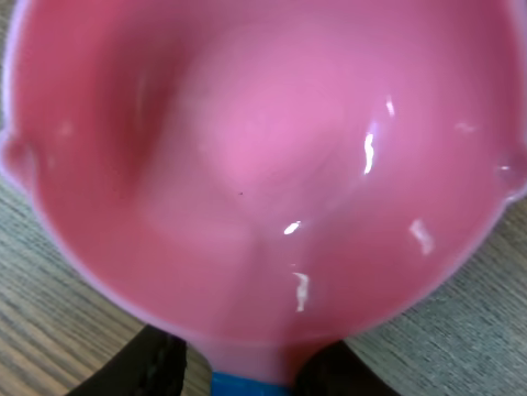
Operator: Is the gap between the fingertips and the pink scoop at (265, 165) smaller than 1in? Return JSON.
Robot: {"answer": false}
